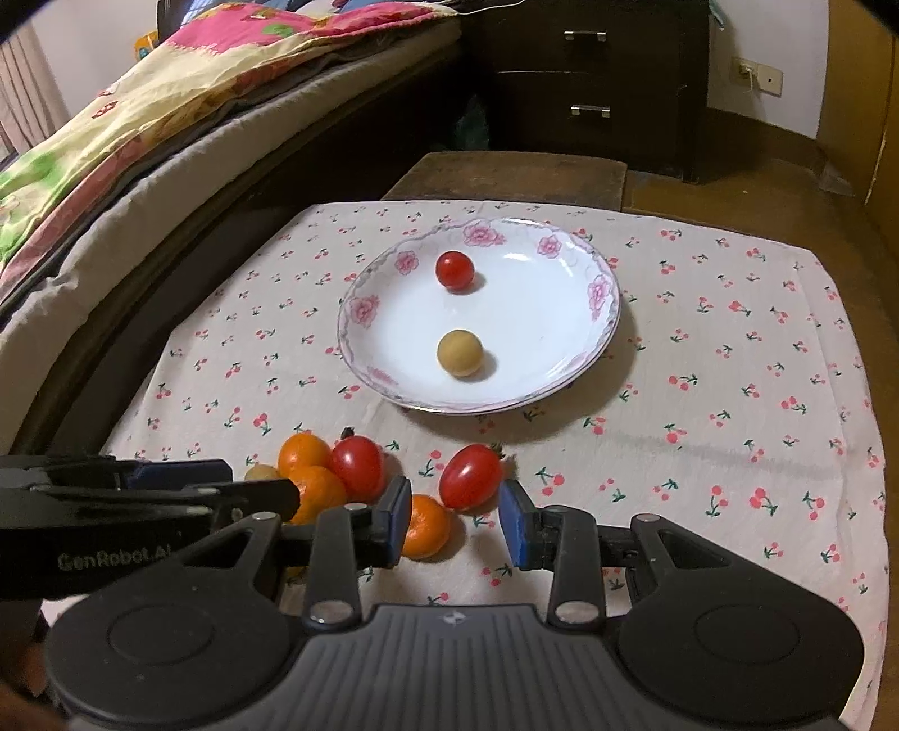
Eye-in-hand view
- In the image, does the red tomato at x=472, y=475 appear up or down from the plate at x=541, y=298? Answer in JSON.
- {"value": "down"}
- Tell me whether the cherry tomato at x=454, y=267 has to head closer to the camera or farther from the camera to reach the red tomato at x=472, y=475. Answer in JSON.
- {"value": "closer"}
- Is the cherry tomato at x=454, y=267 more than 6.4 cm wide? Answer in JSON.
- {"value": false}
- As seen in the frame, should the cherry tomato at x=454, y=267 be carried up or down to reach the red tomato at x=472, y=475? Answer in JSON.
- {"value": "down"}
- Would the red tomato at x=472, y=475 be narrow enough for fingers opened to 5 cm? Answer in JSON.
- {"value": true}
